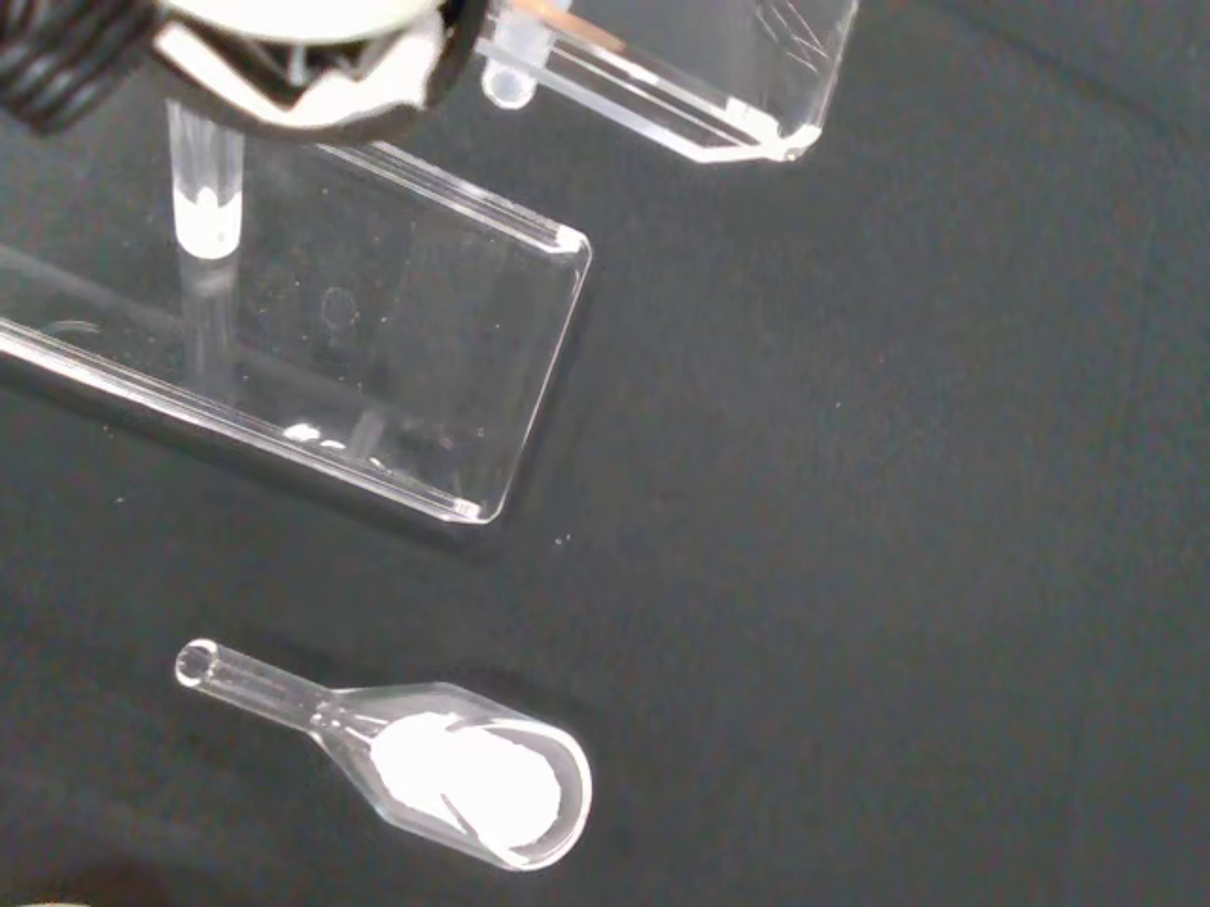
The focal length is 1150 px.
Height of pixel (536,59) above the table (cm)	18.0
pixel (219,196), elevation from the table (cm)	3.3
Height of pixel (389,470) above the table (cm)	0.0
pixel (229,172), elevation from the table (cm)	4.2
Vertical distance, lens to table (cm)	30.8
